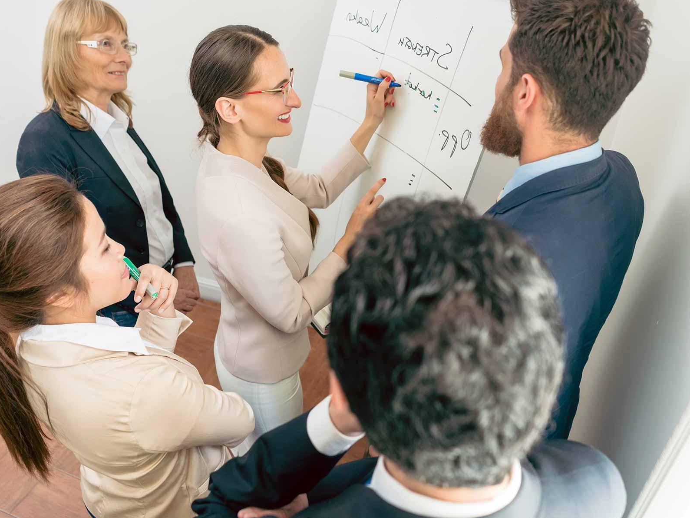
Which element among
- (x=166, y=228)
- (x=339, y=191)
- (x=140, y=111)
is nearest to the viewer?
(x=339, y=191)

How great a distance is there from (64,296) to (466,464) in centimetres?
88

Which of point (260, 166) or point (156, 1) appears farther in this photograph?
point (156, 1)

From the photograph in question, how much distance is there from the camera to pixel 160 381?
108cm

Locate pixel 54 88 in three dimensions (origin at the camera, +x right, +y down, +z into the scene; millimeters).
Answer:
(-996, -584, 1854)

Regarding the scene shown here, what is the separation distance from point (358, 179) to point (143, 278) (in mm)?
828

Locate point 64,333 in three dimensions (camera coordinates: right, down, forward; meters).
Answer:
(-0.56, 0.15, 1.08)

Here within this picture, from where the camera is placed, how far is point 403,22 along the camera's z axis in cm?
167

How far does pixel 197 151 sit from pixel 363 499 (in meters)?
2.31

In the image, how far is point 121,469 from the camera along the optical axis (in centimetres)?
115

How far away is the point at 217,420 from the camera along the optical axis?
1169mm

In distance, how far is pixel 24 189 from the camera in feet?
3.47

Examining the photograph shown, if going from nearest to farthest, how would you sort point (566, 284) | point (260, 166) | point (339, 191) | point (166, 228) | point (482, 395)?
1. point (482, 395)
2. point (566, 284)
3. point (260, 166)
4. point (339, 191)
5. point (166, 228)

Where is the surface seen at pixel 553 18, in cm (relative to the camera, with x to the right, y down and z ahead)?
(40, -46, 103)

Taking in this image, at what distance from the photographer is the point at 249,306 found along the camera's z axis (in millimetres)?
1495

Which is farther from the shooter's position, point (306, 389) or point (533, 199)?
point (306, 389)

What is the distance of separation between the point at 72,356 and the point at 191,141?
1.82m

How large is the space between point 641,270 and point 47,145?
1785 mm

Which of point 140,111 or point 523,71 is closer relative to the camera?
point 523,71

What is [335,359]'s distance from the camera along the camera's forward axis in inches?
22.6

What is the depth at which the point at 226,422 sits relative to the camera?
1.19 m

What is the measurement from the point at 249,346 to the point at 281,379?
0.48 ft

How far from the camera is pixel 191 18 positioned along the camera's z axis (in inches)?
94.5
